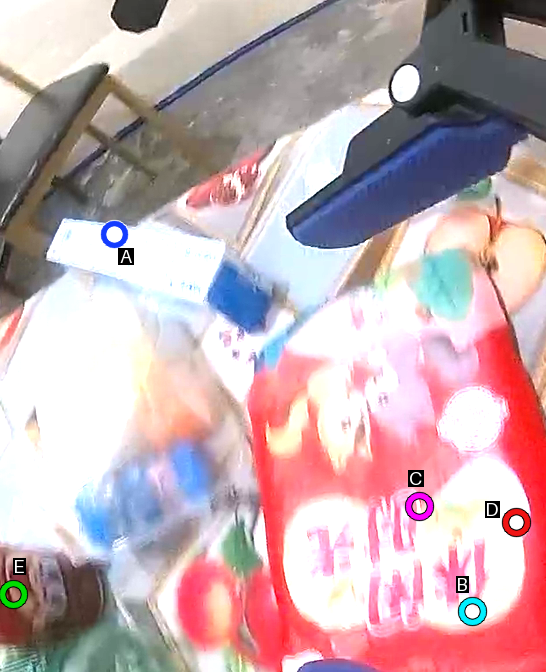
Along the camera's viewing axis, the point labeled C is 20.3cm out.
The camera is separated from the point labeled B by 17.4cm.
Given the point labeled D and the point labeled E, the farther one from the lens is the point labeled E.
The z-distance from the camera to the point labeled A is 36.1cm.
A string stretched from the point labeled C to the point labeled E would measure 21.1cm.
